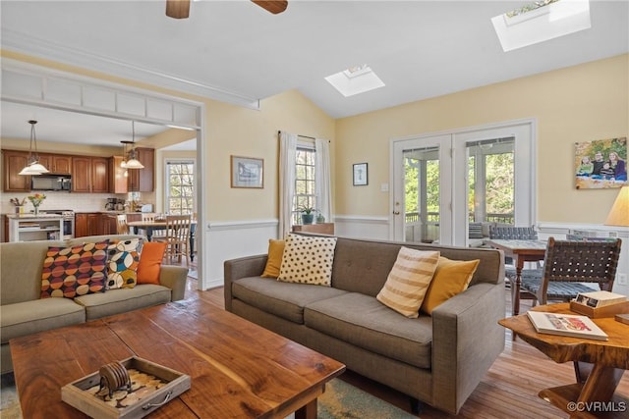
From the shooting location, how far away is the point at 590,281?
245cm

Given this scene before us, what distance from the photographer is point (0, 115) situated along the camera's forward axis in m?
5.27

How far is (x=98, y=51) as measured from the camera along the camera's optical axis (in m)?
3.25

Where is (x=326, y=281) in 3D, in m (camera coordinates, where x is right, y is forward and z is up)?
(0.10, 2.82, -0.61)

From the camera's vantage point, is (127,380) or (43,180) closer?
(127,380)

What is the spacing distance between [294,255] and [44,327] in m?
1.81

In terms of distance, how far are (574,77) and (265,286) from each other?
162 inches

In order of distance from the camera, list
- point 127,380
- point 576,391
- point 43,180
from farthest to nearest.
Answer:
point 43,180, point 576,391, point 127,380

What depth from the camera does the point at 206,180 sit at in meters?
4.34

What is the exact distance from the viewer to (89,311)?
235 cm

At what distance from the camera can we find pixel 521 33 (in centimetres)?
375

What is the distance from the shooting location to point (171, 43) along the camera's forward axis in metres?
3.24

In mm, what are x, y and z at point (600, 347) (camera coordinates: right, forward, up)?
(1045, 1214, -507)

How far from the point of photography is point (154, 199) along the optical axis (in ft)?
24.9

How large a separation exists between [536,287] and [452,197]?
2.20 meters

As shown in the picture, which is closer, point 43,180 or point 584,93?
point 584,93

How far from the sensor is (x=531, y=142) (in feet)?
13.4

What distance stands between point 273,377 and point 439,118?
4.51 m

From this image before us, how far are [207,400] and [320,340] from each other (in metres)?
1.11

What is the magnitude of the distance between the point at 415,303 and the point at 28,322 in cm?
244

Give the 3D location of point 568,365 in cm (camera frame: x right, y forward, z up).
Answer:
(176, 230, -108)

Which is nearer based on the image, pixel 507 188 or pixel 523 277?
pixel 523 277

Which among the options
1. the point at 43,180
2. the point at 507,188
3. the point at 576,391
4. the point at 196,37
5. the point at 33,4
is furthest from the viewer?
the point at 43,180
